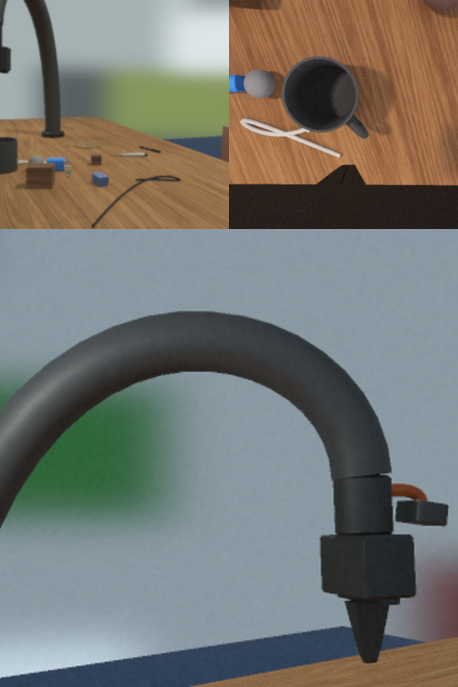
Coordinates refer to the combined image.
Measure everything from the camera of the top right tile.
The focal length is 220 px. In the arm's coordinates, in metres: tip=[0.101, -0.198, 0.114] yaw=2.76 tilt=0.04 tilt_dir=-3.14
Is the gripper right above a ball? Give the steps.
Ball: pixel (259, 83)
Where the gripper would land: (353, 123)
Error right in the image ~ -0.122 m
Error up in the image ~ 0.059 m
Image right, in the arm's axes = (cos(yaw), sin(yaw)) = (cos(2.76), sin(2.76)) = (-0.928, 0.372)
Image up, in the arm's axes = (-sin(yaw), cos(yaw)) = (-0.372, -0.928)
Move = error right * image right + error up * image up = -0.122 * (-0.928, 0.372) + 0.059 * (-0.372, -0.928) = (0.091, -0.100) m
Goal = tip + move = (0.101, -0.198) + (0.091, -0.100) = (0.192, -0.298) m
Length of the move = sqrt(0.091**2 + (-0.100)**2) = 0.135 m
Lined up (within 0.02 m)? 0.135 >= 0.02, so no
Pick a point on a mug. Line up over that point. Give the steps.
Mug: pixel (322, 96)
Where the gripper would land: (353, 123)
Error right in the image ~ -0.046 m
Error up in the image ~ 0.041 m
Image right, in the arm's axes = (cos(yaw), sin(yaw)) = (cos(2.76), sin(2.76)) = (-0.928, 0.372)
Image up, in the arm's axes = (-sin(yaw), cos(yaw)) = (-0.372, -0.928)
Move = error right * image right + error up * image up = -0.046 * (-0.928, 0.372) + 0.041 * (-0.372, -0.928) = (0.027, -0.055) m
Goal = tip + move = (0.101, -0.198) + (0.027, -0.055) = (0.128, -0.253) m
Length of the move = sqrt(0.027**2 + (-0.055)**2) = 0.061 m
Lined up before moving (within 0.02 m)? 0.061 >= 0.02, so no
